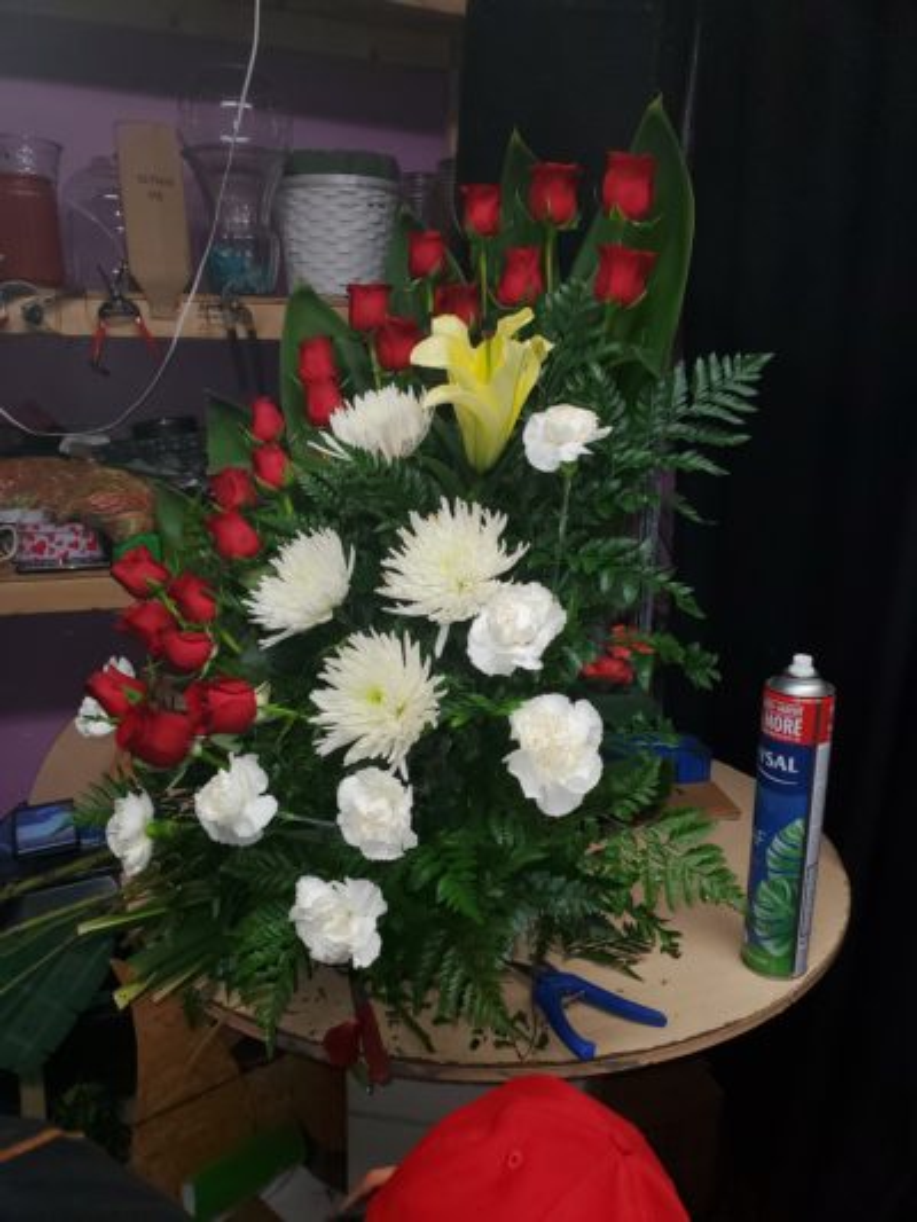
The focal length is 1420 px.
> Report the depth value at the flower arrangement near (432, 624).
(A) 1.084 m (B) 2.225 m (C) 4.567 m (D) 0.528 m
A
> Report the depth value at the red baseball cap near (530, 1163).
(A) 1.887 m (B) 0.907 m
B
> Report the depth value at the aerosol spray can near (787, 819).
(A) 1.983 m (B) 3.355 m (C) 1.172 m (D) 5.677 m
C
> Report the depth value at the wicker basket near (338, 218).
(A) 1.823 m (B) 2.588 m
A
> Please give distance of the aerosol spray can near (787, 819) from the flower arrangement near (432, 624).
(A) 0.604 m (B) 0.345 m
B
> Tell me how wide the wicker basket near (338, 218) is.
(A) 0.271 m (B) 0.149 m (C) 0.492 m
B
